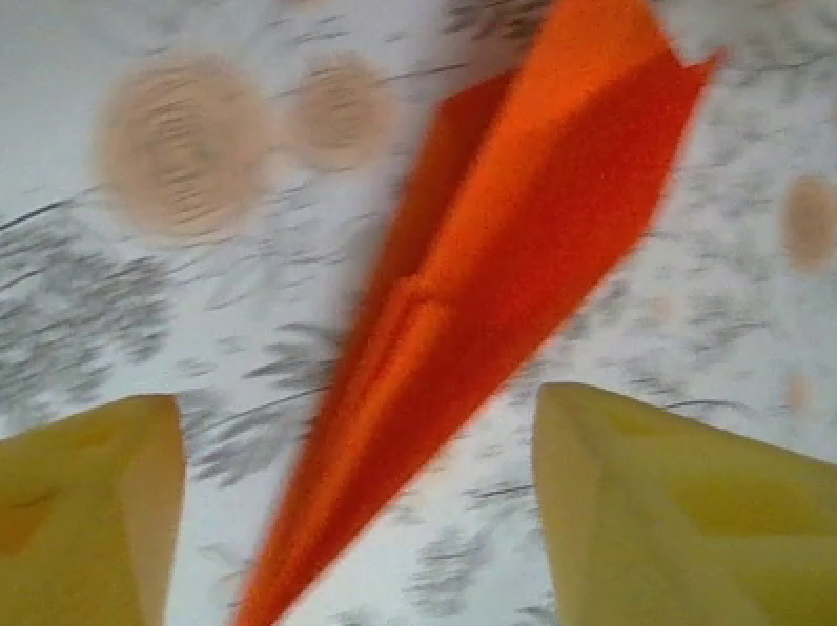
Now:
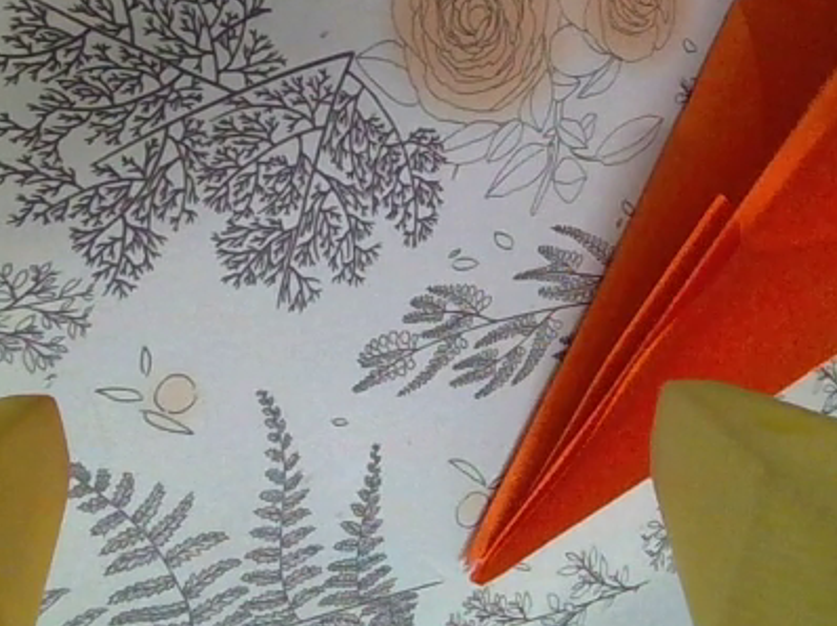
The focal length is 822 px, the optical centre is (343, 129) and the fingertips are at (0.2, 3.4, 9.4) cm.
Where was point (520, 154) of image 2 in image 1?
[241, 266]
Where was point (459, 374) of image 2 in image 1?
[203, 469]
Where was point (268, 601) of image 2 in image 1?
out of view
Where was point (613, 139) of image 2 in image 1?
[331, 240]
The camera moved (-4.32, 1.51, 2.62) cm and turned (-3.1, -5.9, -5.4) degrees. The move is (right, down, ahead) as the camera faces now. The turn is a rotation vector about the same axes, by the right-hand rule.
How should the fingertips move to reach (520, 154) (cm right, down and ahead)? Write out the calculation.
Same point in image 1: (241, 266)
Lens distortion: small
Without the rotation = (241, 266) rotated by (3.1, 5.9, 5.4) degrees = (316, 214)
Disparity in x = 316 − 520 = -204 px
Pixels from centre = 316 − 343 = -27 px
Depth = (focal length × move right − pixels from centre × move ahead) / disparity = (822 × (-4.32) − (-27) × 2.62) / (-204) = (-3551.04 − (-70.74)) / (-204) = -3480.3 / (-204) = 17.1 cm
Right of the camera = (x − centre x) × depth / focal length = (520 − 343) × 17.1 / 822 = 3.7 cm
Down from the camera = (y − centre y) × depth / focal length = (154 − 129) × 17.1 / 822 = 0.5 cm
Offset = (right, down, depth) − fingertips = (3.7, 0.5, 17.1) − (0.2, 3.4, 9.4) = (3.5, -2.9, 7.7) cm
Between the fingers? no
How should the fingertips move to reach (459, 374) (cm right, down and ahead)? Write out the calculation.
Same point in image 1: (203, 469)
Lens distortion: small
Without the rotation = (203, 469) rotated by (3.1, 5.9, 5.4) degrees = (263, 404)
Disparity in x = 263 − 459 = -196 px
Pixels from centre = 263 − 343 = -80 px
Depth = (focal length × move right − pixels from centre × move ahead) / disparity = (822 × (-4.32) − (-80) × 2.62) / (-196) = (-3551.04 − (-209.6)) / (-196) = -3341.44 / (-196) = 17.0 cm
Right of the camera = (x − centre x) × depth / focal length = (459 − 343) × 17.0 / 822 = 2.4 cm
Down from the camera = (y − centre y) × depth / focal length = (374 − 129) × 17.0 / 822 = 5.1 cm
Offset = (right, down, depth) − fingertips = (2.4, 5.1, 17.0) − (0.2, 3.4, 9.4) = (2.2, 1.7, 7.6) cm
Between the fingers? no
